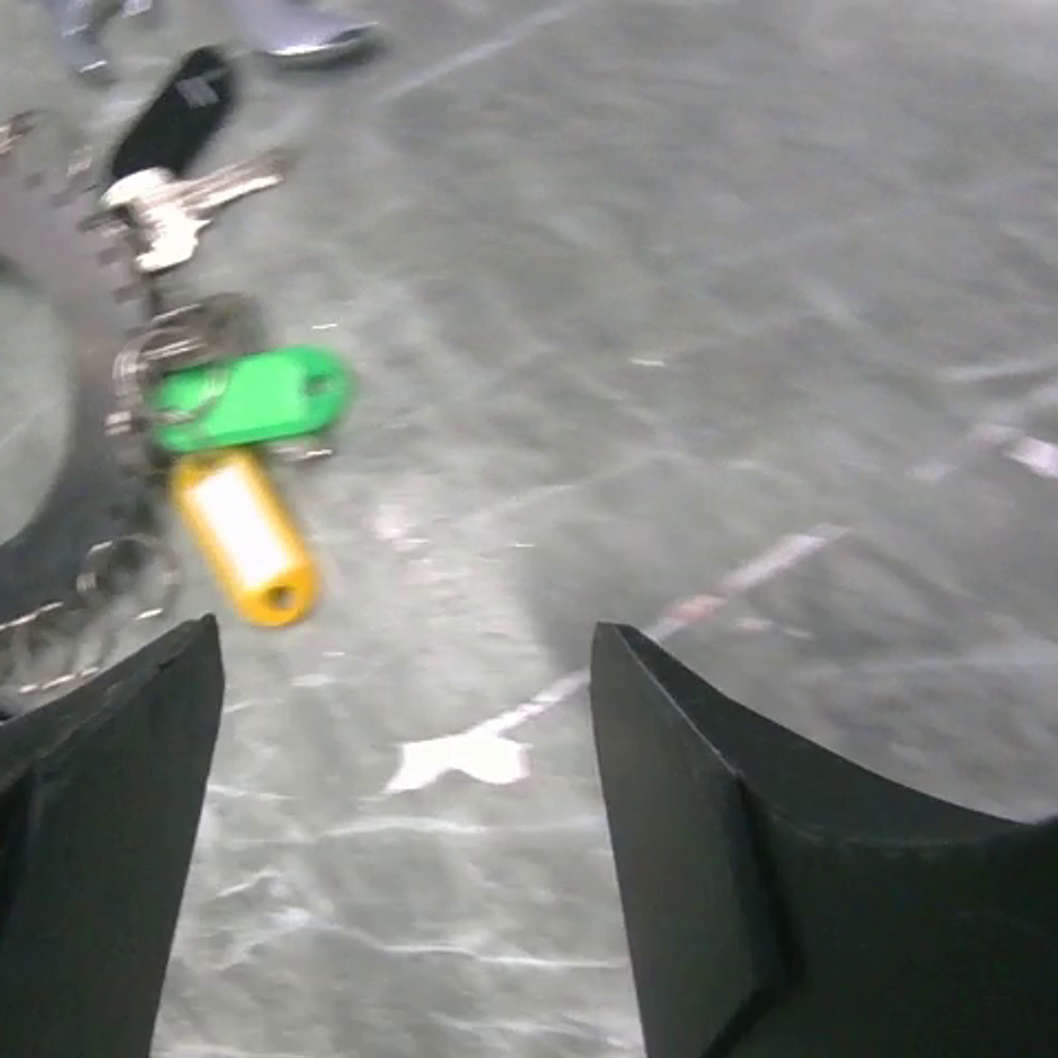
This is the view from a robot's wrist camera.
### If you pan a magnifier downward starting at the photo's top edge, which of the yellow tag at (223,494) or the silver key at (170,203) does it pass over first?
the silver key

### Reading the picture upward from its lower edge, which comes last, the green tag at (281,402) or the silver key at (170,203)?
the silver key

### The yellow tag at (223,494) would end up on which side, right or left, if the picture were turned through 360°?
left

### Seen through the front of a slide of this image, which side holds the green tag at (281,402), right or left?
left

### If only the right half of the picture were kept, would the green tag at (281,402) be cropped out?
yes

